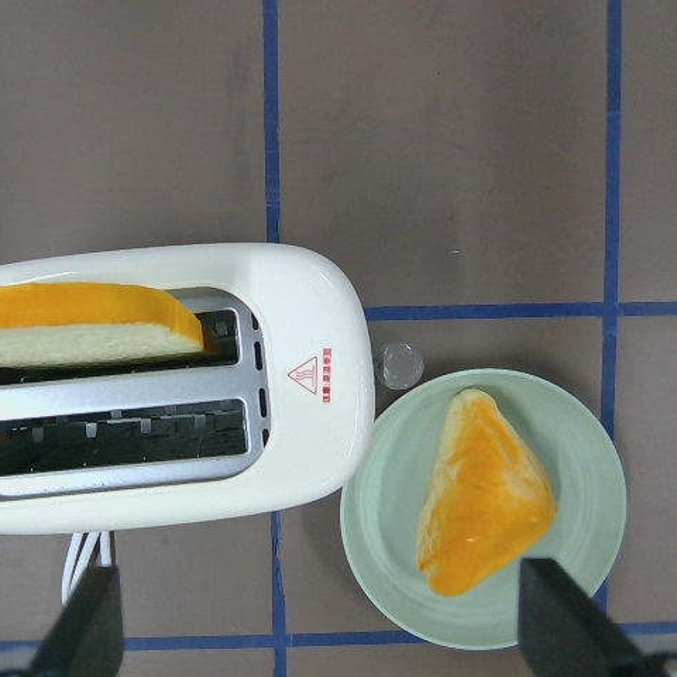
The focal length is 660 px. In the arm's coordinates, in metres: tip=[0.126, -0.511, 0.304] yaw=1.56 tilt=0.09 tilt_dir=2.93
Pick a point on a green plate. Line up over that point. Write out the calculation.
Green plate: pixel (384, 497)
Spot straight below the gripper: (288, 458)
Offset right in the picture ≈ 0.075 m
Offset up in the picture ≈ -0.064 m
Picture right, in the arm's axes = (cos(yaw), sin(yaw)) = (cos(1.56), sin(1.56)) = (0.011, 1.000)
Picture up, in the arm's axes = (-sin(yaw), cos(yaw)) = (-1.000, 0.011)
Move = offset right × picture right + offset up × picture up = 0.075 × (0.011, 1.000) + (-0.064) × (-1.000, 0.011) = (0.065, 0.074) m
Target = tip + move = (0.126, -0.511) + (0.065, 0.074) = (0.191, -0.437) m
Distance to move = √(0.065² + 0.074²) = 0.098 m
Already lined up (within 0.02 m)? 0.098 ≥ 0.02, so no
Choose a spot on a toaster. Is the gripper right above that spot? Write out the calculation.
Toaster: pixel (250, 426)
Spot straight below the gripper: (288, 458)
Offset right in the picture ≈ -0.017 m
Offset up in the picture ≈ 0.014 m
Picture right, in the arm's axes = (cos(yaw), sin(yaw)) = (cos(1.56), sin(1.56)) = (0.011, 1.000)
Picture up, in the arm's axes = (-sin(yaw), cos(yaw)) = (-1.000, 0.011)
Move = offset right × picture right + offset up × picture up = -0.017 × (0.011, 1.000) + 0.014 × (-1.000, 0.011) = (-0.014, -0.017) m
Target = tip + move = (0.126, -0.511) + (-0.014, -0.017) = (0.112, -0.528) m
Distance to move = √((-0.014)² + (-0.017)²) = 0.022 m
Lined up (within 0.02 m)? 0.022 ≥ 0.02, so no
